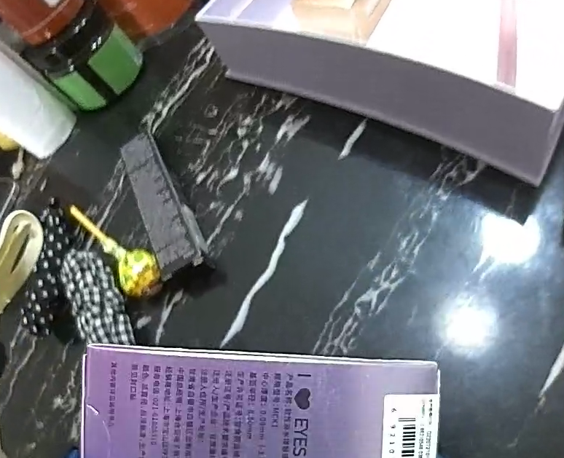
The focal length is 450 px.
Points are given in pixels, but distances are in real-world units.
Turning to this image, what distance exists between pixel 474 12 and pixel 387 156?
142mm

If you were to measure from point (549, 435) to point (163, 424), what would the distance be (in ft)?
0.539

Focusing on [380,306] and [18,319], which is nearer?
[380,306]

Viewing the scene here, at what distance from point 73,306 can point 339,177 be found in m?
0.171

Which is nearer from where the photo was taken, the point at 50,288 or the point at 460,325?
the point at 460,325

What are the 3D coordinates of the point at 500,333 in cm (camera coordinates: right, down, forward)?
(10.1, 4.3, 18.4)

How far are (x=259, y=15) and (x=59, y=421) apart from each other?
0.312m

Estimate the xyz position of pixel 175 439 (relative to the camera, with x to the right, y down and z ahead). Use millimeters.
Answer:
(-25, 49, 95)

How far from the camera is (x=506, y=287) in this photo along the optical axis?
192 mm

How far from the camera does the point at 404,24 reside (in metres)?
0.283

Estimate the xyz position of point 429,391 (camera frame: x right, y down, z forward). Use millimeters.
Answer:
(37, 38, 100)

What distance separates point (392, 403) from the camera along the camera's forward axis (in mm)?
99

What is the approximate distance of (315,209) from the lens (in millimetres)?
244

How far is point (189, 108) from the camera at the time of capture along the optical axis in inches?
12.43

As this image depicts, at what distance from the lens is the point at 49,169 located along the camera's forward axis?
0.350 meters

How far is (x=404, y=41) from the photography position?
0.275m

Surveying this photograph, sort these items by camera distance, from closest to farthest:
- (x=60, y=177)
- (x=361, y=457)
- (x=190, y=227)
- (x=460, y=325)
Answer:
(x=361, y=457)
(x=460, y=325)
(x=190, y=227)
(x=60, y=177)

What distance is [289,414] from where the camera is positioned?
98 mm

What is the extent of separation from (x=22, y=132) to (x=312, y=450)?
35.3 centimetres

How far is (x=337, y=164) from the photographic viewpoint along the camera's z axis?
252 mm

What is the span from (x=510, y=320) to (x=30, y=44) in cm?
37.9

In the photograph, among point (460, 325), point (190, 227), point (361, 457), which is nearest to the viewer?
point (361, 457)

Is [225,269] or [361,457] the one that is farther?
[225,269]
